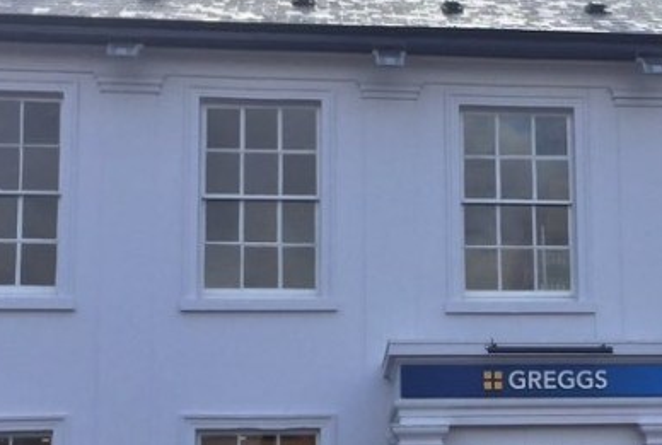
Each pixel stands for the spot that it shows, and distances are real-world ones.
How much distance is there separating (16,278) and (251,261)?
7.55ft

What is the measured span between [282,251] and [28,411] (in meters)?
2.92

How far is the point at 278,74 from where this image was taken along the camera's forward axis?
50.9 feet

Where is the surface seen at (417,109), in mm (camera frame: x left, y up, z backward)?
(-891, 1159, -15500)

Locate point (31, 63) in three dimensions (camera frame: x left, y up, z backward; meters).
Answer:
(2.95, 1.57, -15.47)

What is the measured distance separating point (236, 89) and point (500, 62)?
8.92ft

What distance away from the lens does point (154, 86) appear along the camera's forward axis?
15.4m

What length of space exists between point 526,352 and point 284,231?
2.92 meters

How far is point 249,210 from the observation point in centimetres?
1541

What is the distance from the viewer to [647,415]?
44.7 ft

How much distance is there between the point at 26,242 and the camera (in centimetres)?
1530

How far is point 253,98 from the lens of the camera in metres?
15.5

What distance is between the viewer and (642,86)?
15.5 meters

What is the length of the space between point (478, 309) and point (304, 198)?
2.09 m

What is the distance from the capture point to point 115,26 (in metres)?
15.0

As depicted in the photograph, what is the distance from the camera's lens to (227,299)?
49.5 ft

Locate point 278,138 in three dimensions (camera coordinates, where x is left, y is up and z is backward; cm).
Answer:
(52, 85, -1559)

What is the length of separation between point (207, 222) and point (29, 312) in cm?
193
